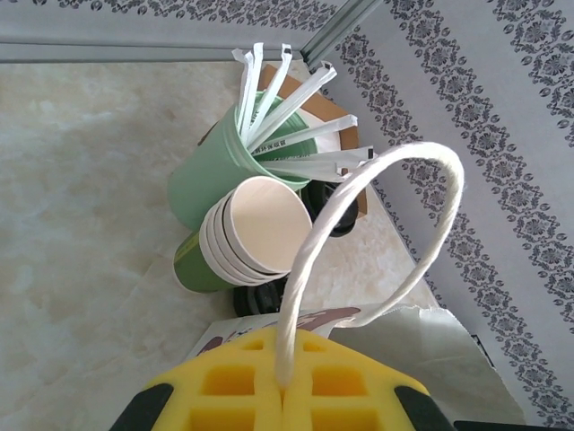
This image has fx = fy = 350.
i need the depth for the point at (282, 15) Roughly 24.6 in.
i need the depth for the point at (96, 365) Roughly 12.6 in.
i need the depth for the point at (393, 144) Roughly 29.7 in.
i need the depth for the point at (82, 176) Roughly 14.6 in.
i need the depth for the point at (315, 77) Roughly 14.1 in.
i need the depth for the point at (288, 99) Roughly 14.6 in.
